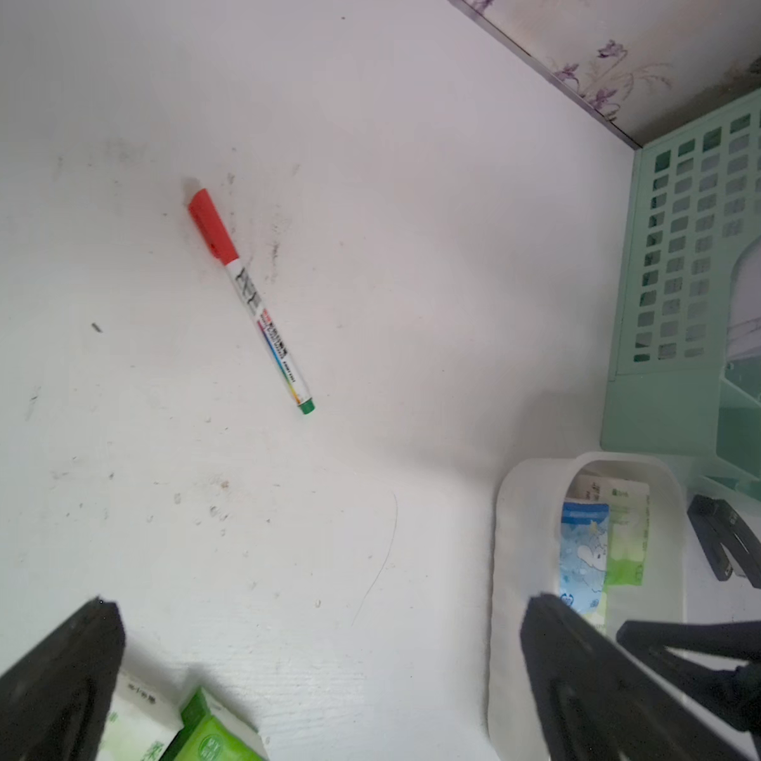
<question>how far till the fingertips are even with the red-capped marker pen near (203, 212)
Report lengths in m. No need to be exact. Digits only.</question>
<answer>0.20</answer>
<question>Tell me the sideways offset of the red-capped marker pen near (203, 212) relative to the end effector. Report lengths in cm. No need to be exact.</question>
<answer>left 7</answer>
